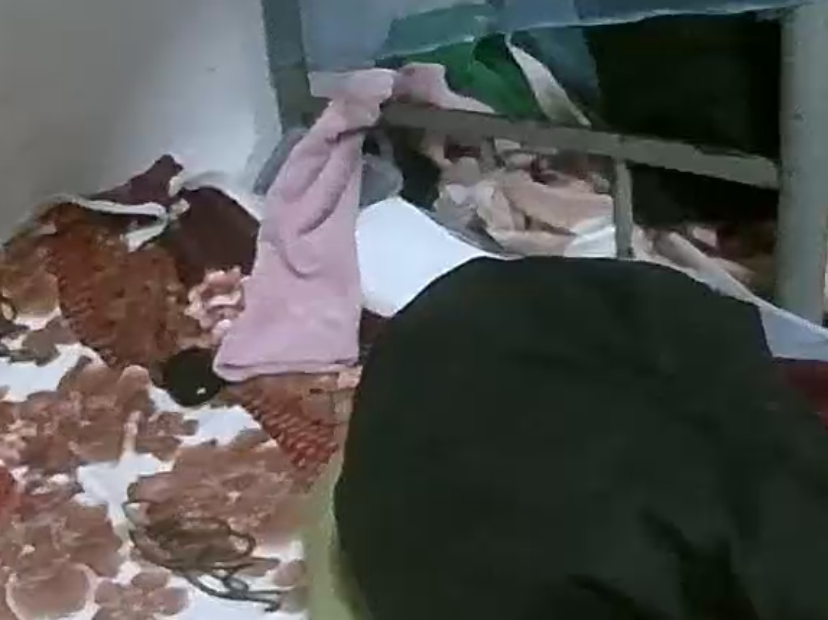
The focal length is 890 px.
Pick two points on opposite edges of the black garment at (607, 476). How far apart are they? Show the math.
Physical span ≈ 23.4 cm
Opposite edges: (352, 575), (804, 401)
Span in pixels = √((804 - 352)² + (575 - 401)²) = 484 px
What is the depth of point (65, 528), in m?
0.740
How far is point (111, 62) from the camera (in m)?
1.071
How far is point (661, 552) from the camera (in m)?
0.337
